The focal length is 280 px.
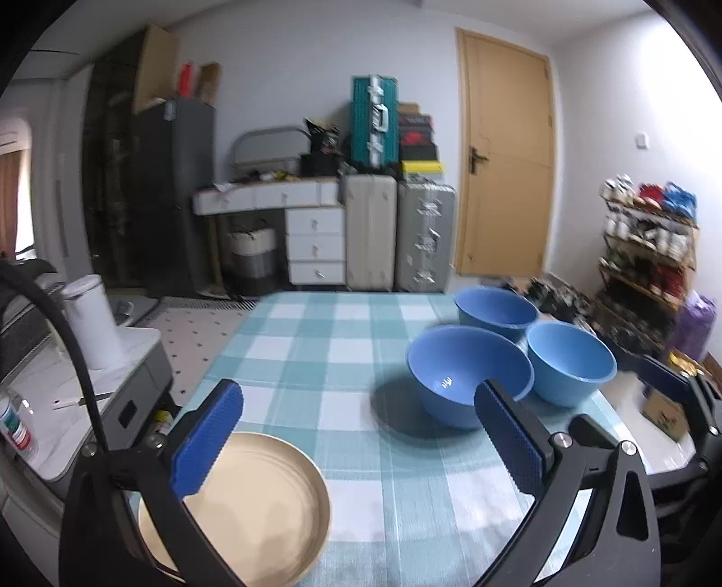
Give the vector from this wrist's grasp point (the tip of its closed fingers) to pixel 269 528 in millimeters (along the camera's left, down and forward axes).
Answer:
(84, 178, 52)

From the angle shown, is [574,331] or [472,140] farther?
[472,140]

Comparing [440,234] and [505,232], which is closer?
[440,234]

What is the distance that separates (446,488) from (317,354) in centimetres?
30.0

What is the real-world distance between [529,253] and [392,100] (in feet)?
5.574

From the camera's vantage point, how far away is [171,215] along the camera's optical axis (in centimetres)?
142.1

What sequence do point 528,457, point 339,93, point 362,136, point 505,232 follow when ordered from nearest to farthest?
point 528,457
point 362,136
point 339,93
point 505,232

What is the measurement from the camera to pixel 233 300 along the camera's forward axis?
5.433 ft

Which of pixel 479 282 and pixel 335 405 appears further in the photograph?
pixel 479 282

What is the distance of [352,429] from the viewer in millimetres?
315

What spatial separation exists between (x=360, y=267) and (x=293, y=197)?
0.572 m

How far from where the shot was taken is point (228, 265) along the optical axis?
1.803 metres

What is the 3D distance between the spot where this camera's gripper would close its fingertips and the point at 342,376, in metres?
0.292

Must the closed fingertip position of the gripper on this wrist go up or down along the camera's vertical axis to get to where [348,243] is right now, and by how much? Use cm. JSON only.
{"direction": "up", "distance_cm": 36.2}

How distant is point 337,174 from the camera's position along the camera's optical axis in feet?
4.885

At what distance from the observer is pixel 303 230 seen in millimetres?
1547

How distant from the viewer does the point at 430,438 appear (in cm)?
30.0

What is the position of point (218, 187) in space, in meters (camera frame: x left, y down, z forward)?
(0.840, -0.671, 1.403)

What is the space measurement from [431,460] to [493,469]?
0.250 feet

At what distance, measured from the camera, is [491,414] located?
0.293 ft

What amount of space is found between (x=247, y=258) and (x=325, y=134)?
86.7 cm

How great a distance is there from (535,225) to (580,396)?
2245 millimetres

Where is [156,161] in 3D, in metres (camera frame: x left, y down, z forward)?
(1.318, -0.900, 1.267)

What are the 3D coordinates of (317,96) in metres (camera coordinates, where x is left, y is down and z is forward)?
(0.302, -1.454, 1.579)

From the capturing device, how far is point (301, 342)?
49.2cm

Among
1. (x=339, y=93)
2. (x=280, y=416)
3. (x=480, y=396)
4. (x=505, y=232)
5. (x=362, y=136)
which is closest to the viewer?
(x=480, y=396)

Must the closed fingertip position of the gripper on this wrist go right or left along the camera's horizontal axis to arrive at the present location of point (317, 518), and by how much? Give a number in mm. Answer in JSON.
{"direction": "left", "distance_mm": 39}
